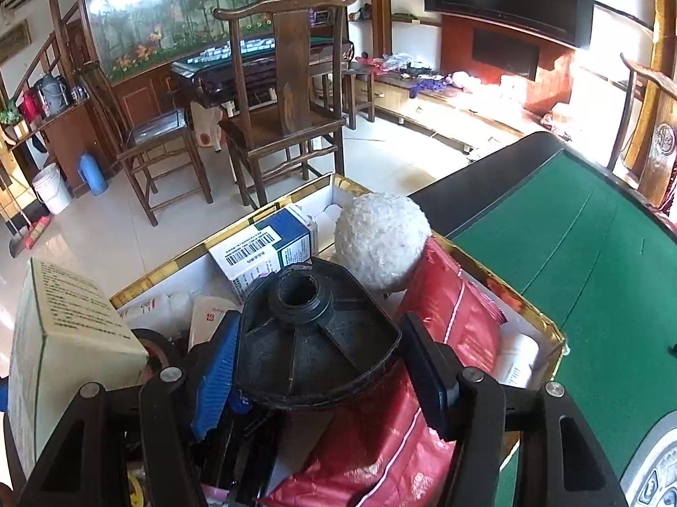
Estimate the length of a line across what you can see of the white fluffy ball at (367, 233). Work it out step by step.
True size ≈ 5.5 cm
Edges: (337, 219), (419, 259)
Size in pixels = √((419 - 337)² + (259 - 219)²) = 91 px
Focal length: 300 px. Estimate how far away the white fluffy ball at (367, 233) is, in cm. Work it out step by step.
Distance from the camera = focal length × true size / size in pixels = 300 × 5.5 / 91 = 18.1 cm
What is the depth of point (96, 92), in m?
1.050
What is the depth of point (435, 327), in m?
0.136
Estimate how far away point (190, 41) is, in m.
2.070
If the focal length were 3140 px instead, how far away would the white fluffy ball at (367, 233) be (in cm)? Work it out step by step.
Distance from the camera = focal length × true size / size in pixels = 3140 × 5.5 / 91 = 189.8 cm
